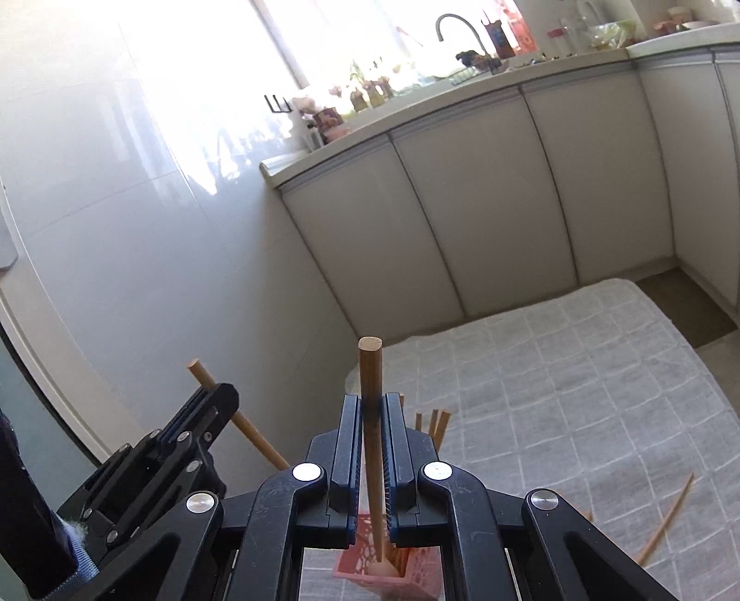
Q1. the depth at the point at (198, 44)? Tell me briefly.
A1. The point at (198, 44) has a depth from the camera of 752 millimetres.

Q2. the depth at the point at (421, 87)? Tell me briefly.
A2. The point at (421, 87) has a depth from the camera of 1194 millimetres.

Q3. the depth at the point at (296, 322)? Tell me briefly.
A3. The point at (296, 322) has a depth from the camera of 925 millimetres.

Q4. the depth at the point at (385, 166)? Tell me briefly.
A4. The point at (385, 166) has a depth from the camera of 902 millimetres.

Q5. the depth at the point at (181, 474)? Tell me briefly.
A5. The point at (181, 474) has a depth from the camera of 121 millimetres.

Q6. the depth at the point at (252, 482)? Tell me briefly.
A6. The point at (252, 482) has a depth from the camera of 624 millimetres.

